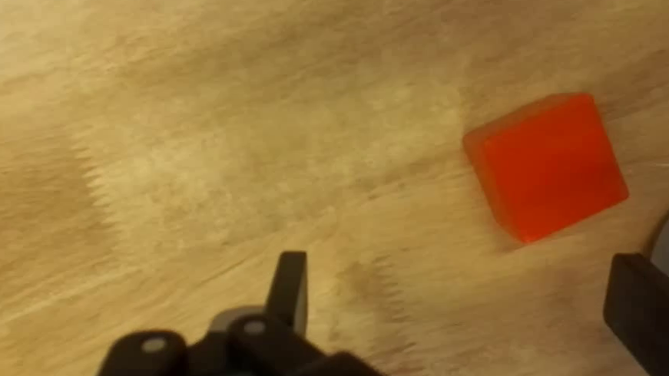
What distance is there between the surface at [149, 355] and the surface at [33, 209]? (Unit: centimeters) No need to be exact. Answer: 11 centimeters
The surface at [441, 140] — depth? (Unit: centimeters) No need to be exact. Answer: 18 centimeters
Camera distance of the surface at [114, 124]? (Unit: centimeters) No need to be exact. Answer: 18 centimeters
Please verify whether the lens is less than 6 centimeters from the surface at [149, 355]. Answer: no
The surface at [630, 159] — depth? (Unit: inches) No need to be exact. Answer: 7 inches
